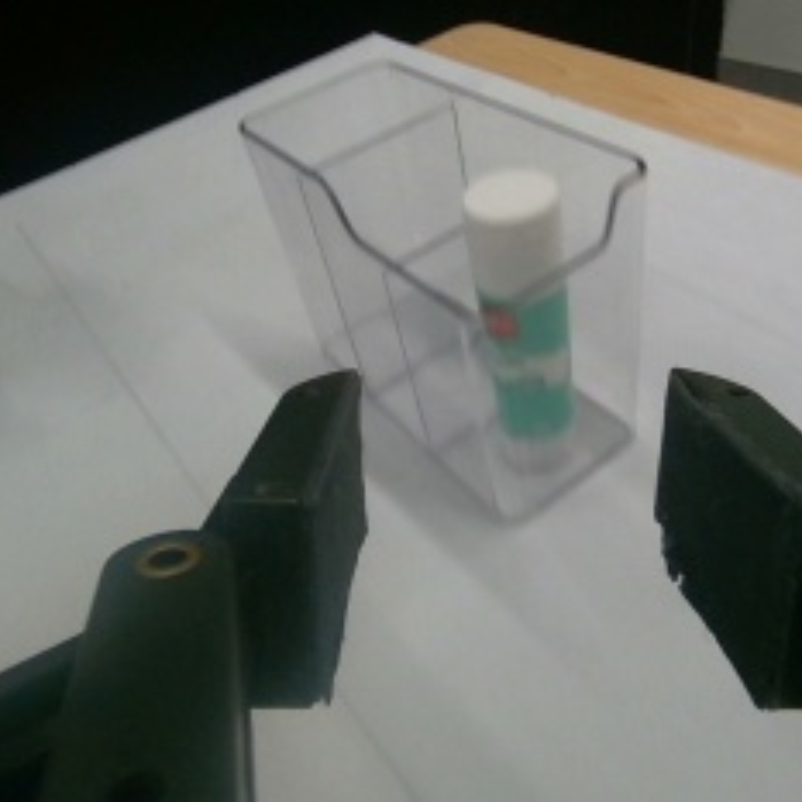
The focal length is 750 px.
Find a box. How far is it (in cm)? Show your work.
Position in the image: (373, 149)
Endpoints: (413, 71), (569, 486)
Span in the image = √((569 - 413)² + (486 - 71)²) = 443 px
Actual span ≈ 14.9 cm
Distance from the camera = focal length × actual span / span in the image = 750 × 14.9 / 443 = 25.2 cm
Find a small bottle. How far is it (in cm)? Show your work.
Position in the image: (511, 197)
Endpoints: (509, 169), (531, 464)
Span in the image = √((531 - 509)² + (464 - 169)²) = 296 px
Actual span ≈ 9.0 cm
Distance from the camera = focal length × actual span / span in the image = 750 × 9.0 / 296 = 22.8 cm
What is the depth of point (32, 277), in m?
0.397
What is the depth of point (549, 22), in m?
1.206
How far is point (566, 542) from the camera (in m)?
0.231
